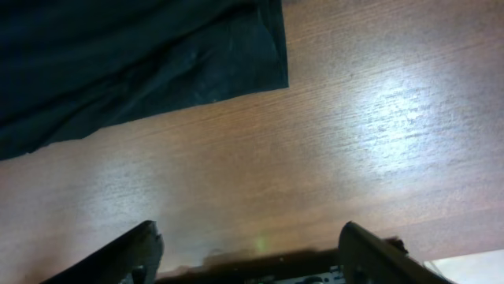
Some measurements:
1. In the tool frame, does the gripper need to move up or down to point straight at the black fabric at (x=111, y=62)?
Up.
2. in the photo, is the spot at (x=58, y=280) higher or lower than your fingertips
Lower.
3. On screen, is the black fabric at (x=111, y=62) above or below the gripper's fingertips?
Above.
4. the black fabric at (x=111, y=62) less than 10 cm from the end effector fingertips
No.
